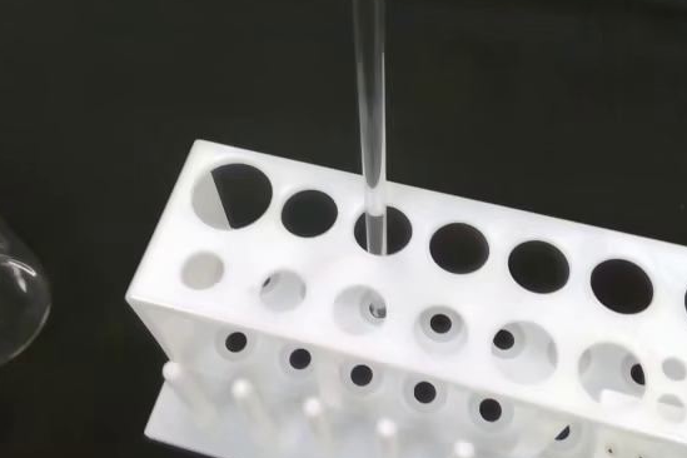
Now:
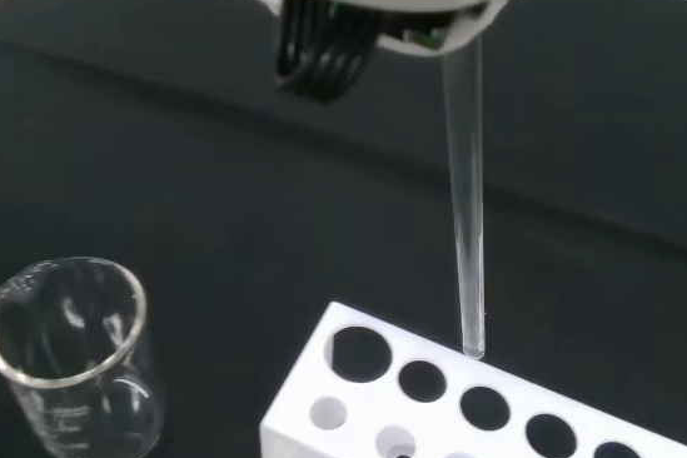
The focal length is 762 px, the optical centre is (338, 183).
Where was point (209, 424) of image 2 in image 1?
[105, 291]
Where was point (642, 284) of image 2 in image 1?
[571, 48]
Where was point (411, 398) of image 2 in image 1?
[296, 235]
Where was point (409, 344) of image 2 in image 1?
[294, 174]
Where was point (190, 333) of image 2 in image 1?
[69, 195]
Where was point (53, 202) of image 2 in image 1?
out of view
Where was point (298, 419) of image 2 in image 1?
[168, 284]
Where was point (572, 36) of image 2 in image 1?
out of view
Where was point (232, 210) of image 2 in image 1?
[96, 46]
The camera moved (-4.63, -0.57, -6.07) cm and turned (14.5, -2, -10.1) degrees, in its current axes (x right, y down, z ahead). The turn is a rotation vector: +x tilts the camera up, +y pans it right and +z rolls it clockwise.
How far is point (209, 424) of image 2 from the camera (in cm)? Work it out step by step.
Same point in image 1: (105, 291)
Lens distortion: small
Without the rotation = (105, 291) rotated by (-14.5, 2, 10.1) degrees = (86, 452)
Shift in x = 86 − 209 = -123 px
Pixels from centre = 86 − 338 = -252 px
Depth = (focal length × move right − pixels from centre × move ahead) ÷ shift = (762 × (-4.63) − (-252) × (-6.07)) ÷ (-123) = (-3528.06 − 1529.64) ÷ (-123) = -5057.7 ÷ (-123) = 41.1 cm
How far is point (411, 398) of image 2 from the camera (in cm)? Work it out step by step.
Same point in image 1: (296, 235)
Lens distortion: small
Without the rotation = (296, 235) rotated by (-14.5, 2, 10.1) degrees = (295, 429)
Shift in x = 295 − 411 = -116 px
Pixels from centre = 295 − 338 = -43 px
Depth = (focal length × move right − pixels from centre × move ahead) ÷ shift = (762 × (-4.63) − (-43) × (-6.07)) ÷ (-116) = (-3528.06 − 261.01) ÷ (-116) = -3789.07 ÷ (-116) = 32.7 cm
